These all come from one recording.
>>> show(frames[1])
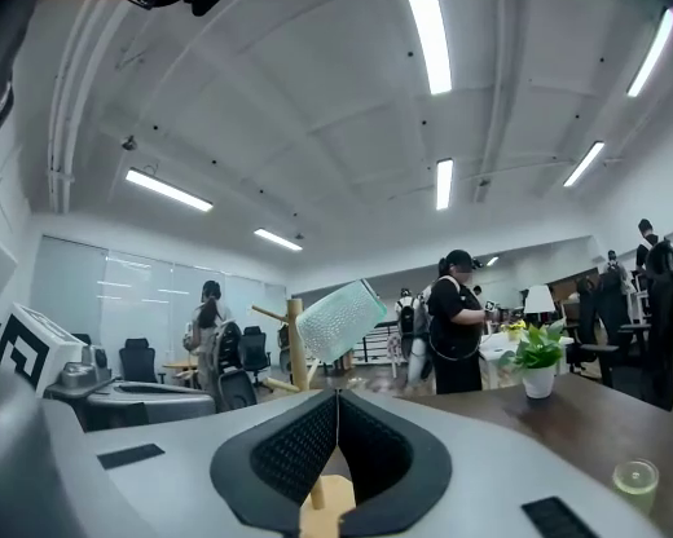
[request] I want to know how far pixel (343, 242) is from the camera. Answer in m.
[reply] Approximately 4.94 m.
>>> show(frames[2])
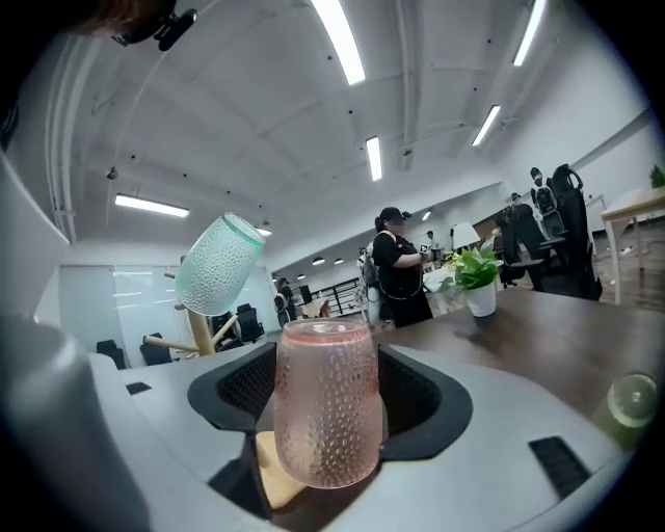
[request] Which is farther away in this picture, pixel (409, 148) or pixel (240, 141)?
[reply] Pixel (409, 148) is further.
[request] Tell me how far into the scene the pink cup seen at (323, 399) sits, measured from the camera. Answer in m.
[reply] Depth: 0.07 m.
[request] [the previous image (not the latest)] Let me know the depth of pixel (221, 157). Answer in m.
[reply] I'd say 2.60 m.
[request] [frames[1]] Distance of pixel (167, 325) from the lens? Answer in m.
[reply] 2.44 m or so.
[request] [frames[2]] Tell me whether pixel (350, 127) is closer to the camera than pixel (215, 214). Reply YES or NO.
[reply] YES
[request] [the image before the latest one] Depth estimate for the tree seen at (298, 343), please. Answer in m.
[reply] Approximately 0.25 m.
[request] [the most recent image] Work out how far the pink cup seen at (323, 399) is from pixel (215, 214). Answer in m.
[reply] It's about 4.40 m.
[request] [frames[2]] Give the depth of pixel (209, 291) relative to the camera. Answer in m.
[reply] Depth: 0.14 m.
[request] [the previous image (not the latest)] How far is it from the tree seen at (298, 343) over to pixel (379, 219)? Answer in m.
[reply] Close to 4.66 m.
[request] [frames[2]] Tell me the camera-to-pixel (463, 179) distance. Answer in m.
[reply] Its depth is about 3.20 m.
